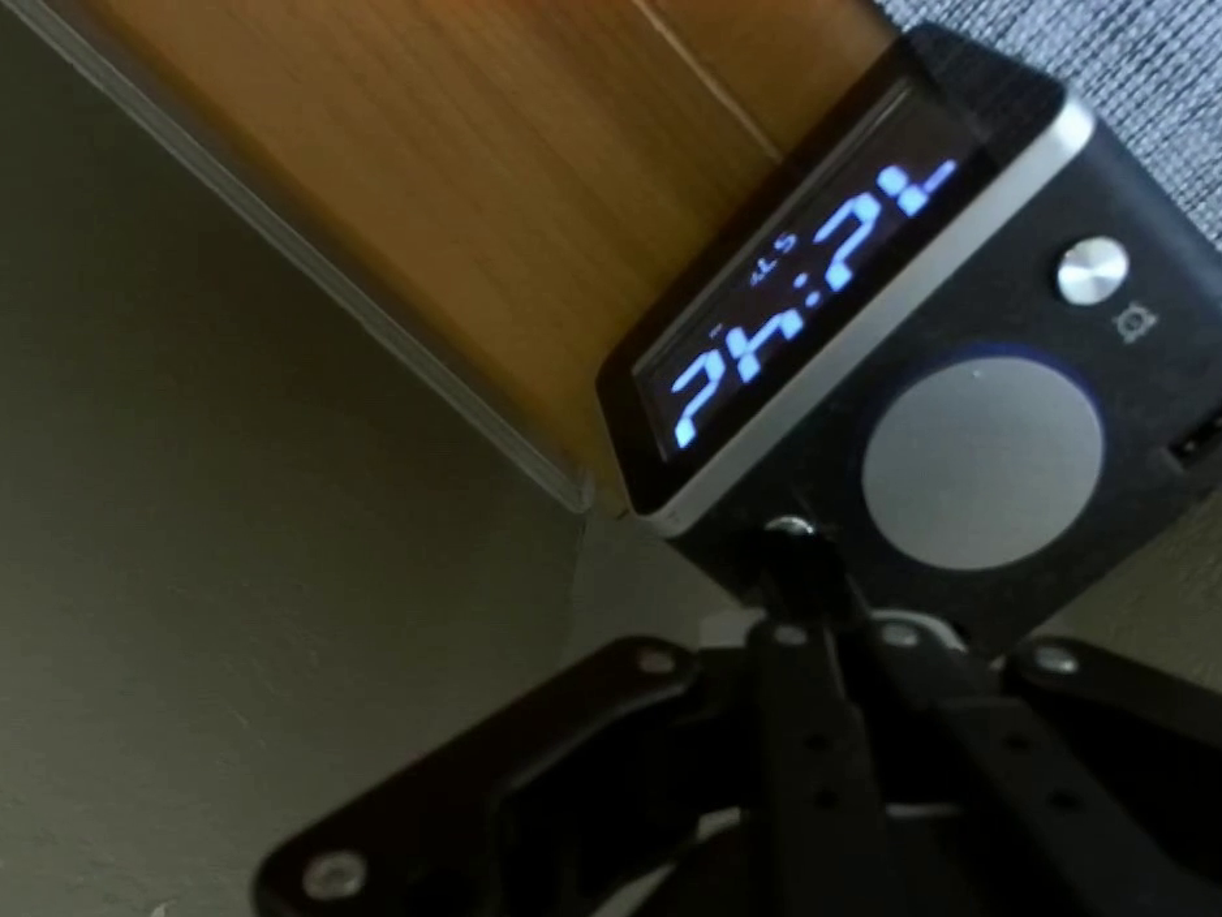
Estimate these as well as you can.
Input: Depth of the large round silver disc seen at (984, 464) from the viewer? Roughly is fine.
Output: 16 cm
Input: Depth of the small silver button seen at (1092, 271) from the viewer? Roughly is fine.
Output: 15 cm
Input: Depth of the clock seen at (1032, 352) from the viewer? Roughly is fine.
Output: 15 cm
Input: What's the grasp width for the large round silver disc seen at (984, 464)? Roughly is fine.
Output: 4 cm
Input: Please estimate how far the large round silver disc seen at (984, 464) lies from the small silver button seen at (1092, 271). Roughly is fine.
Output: 3 cm
